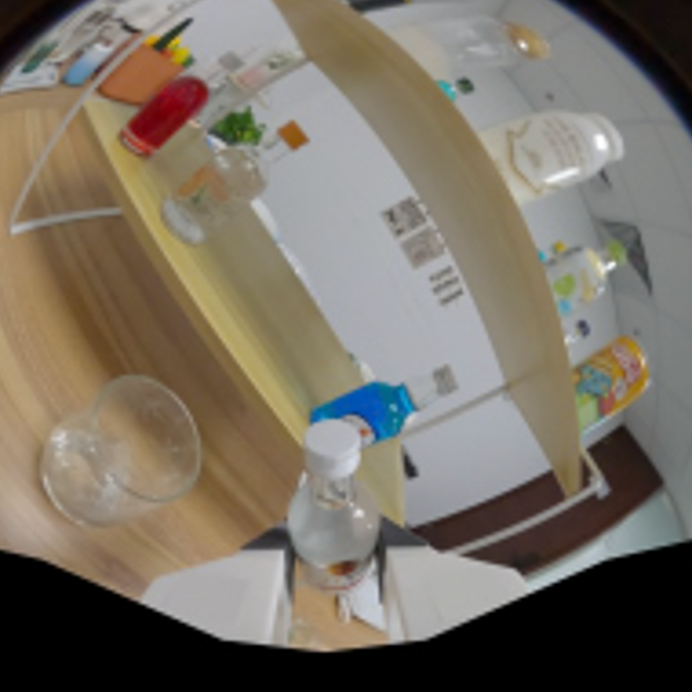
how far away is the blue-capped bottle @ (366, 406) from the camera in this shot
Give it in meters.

0.197 meters.

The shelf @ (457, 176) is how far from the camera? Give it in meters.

0.157 meters.

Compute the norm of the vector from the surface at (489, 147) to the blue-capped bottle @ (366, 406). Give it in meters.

0.171 meters.

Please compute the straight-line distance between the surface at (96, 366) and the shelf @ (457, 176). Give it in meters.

0.321 meters.

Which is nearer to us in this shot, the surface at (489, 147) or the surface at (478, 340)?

The surface at (489, 147).

